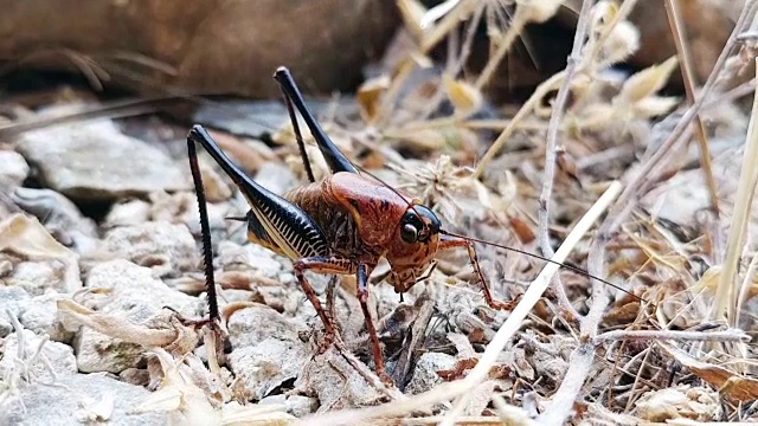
depth from camera for the dry grass blade at pixel (116, 326)
Answer in cm.
approximately 15.6 centimetres
I need to know: is the bush cricket over 10 centimetres from the camera?
yes
How much distance separates the camera from the small stone at pixel (98, 161)? Answer in cm.
approximately 21.8 centimetres
What's the camera depth reading for the dead stem at pixel (674, 335)? Answer in cm.
approximately 14.2 centimetres
For my depth test, please say which of the surface at (130, 185) and the surface at (271, 220) is the farther object.
the surface at (130, 185)
please estimate depth for the surface at (637, 90)
Answer in cm.
approximately 21.4 centimetres
